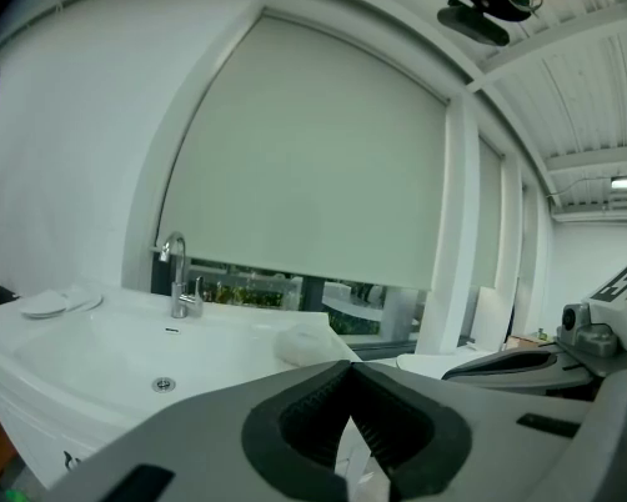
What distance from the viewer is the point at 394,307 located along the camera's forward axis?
4.610 feet

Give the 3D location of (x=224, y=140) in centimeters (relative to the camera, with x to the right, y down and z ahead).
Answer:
(-40.9, -49.3, 77.8)

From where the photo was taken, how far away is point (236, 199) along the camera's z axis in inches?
31.46

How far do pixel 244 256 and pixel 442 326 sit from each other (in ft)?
3.978

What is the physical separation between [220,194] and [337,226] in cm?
54.7

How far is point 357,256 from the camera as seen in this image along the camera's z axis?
94.5 centimetres

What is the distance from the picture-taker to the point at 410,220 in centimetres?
103.5

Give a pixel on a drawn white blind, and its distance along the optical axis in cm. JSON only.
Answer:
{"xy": [309, 166], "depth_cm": 87.6}

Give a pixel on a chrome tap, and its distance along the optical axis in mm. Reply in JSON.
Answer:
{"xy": [179, 301], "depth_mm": 525}

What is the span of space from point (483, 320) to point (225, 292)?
2.451 m

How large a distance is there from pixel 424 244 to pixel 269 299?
117.4 centimetres

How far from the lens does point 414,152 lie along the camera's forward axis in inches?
41.05

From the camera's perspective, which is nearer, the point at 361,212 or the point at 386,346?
the point at 361,212

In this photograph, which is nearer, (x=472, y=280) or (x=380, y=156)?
(x=380, y=156)

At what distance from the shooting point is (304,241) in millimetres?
875

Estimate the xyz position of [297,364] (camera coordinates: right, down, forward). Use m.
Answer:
(-0.044, 0.262, 0.399)

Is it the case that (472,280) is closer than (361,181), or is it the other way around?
(361,181)

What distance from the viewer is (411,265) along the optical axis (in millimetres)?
1042

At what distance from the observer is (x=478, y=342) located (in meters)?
1.374
